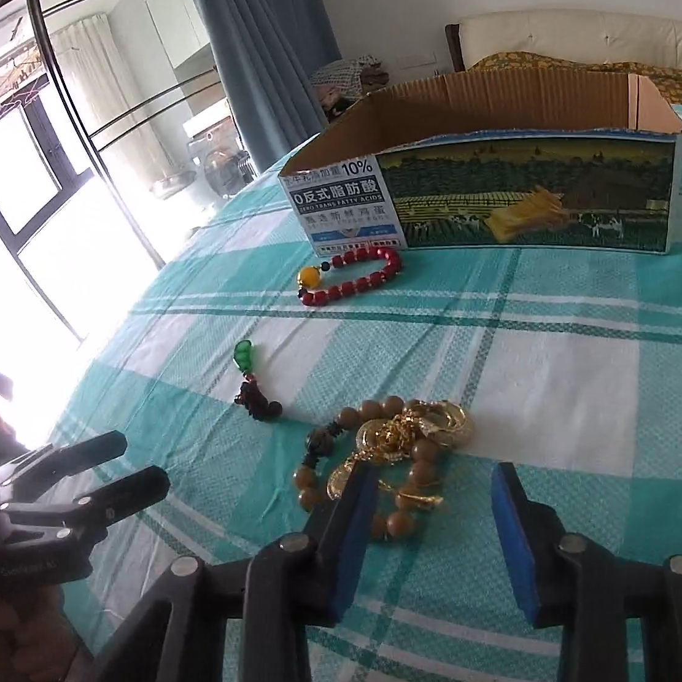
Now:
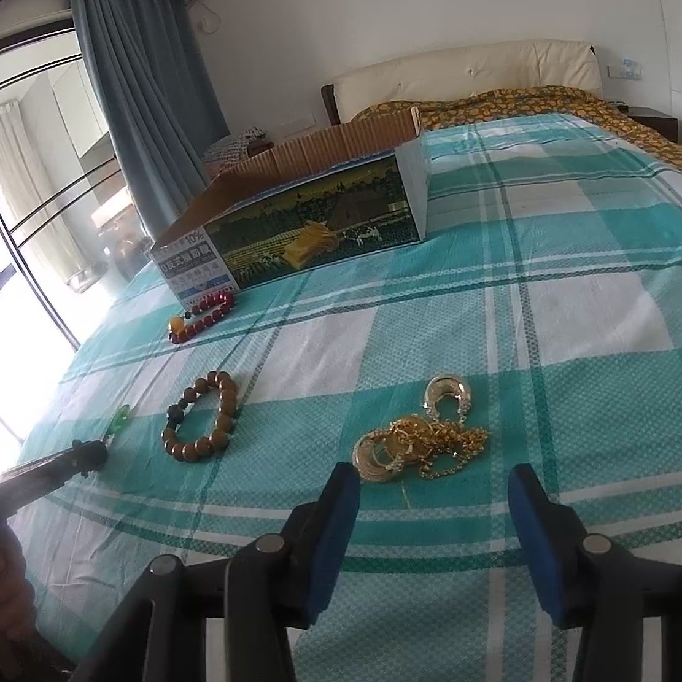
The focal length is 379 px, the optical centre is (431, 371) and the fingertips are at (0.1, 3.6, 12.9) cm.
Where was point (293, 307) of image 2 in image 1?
[507, 301]
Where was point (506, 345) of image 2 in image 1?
out of view
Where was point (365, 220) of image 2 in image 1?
[613, 209]
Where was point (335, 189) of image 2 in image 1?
[590, 158]
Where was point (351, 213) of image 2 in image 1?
[598, 195]
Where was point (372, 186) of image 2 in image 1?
[638, 170]
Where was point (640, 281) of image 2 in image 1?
out of view
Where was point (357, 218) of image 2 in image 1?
[604, 203]
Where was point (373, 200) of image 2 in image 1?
[631, 187]
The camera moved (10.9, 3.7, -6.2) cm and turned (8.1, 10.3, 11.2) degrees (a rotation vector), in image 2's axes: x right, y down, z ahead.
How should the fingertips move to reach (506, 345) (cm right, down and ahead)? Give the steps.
Same point in image 1: out of view, so can't triangulate
Depth ≈ 20.1 cm
Right of the camera = (x − centre x) × depth / focal length = (506 − 431) × 20.1 / 379 = 4.0 cm
Down from the camera = (y − centre y) × depth / focal length = (345 − 371) × 20.1 / 379 = -1.4 cm
From the fingertips = (right, down, depth) − fingertips = (4.0, -1.4, 20.1) − (0.1, 3.6, 12.9) = (3.9, -5.0, 7.2) cm
If I closed now, would that point be between the fingertips? no
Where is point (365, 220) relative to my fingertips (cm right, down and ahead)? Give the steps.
Same point in image 1: (613, 209)
Lens distortion: too large to triangulate
Depth ≈ 28.7 cm
Right of the camera ≈ -5.4 cm
Down from the camera ≈ -12.2 cm
From the fingertips = (right, down, depth) − fingertips = (-5.4, -12.2, 28.7) − (0.1, 3.6, 12.9) = (-5.5, -15.8, 15.8) cm
If I closed now, would that point be between the fingertips? no
